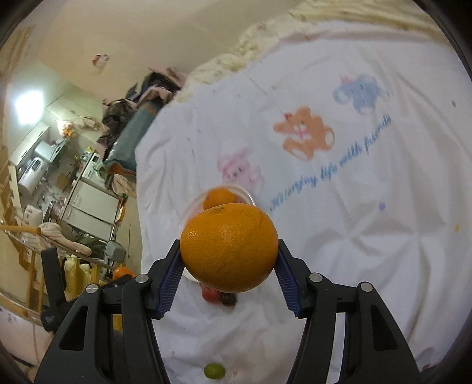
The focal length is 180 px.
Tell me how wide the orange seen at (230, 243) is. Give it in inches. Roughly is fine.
2in.
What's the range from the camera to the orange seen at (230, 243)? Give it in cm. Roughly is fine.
9cm.
